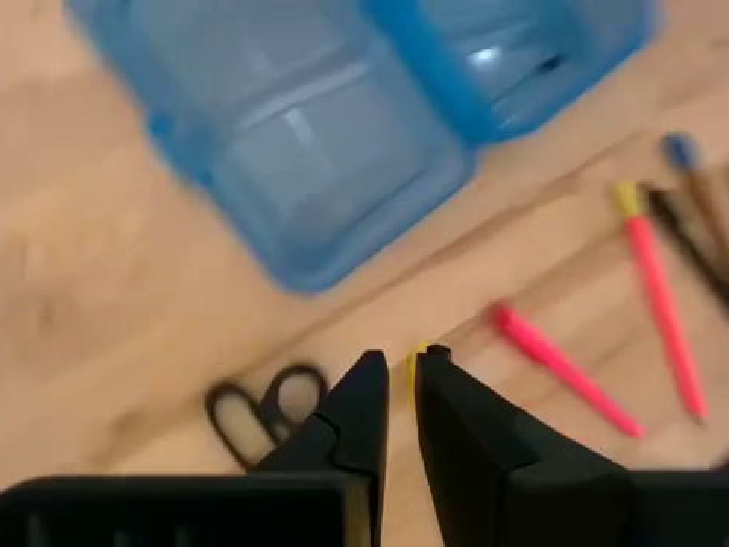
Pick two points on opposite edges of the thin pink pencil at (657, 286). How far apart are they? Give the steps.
Real size ≈ 15.6 cm
Opposite edges: (624, 184), (701, 420)
Apparent size = √((701 − 624)² + (420 − 184)²) = 248 px
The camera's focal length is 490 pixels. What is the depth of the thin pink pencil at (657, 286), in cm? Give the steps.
Distance = focal length × real size / apparent size = 490 × 15.6 / 248 = 30.8 cm
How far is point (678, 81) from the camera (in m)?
0.299
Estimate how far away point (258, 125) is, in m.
0.263
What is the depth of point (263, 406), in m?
0.271
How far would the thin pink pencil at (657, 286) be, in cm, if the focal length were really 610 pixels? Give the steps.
Distance = focal length × real size / apparent size = 610 × 15.6 / 248 = 38.4 cm
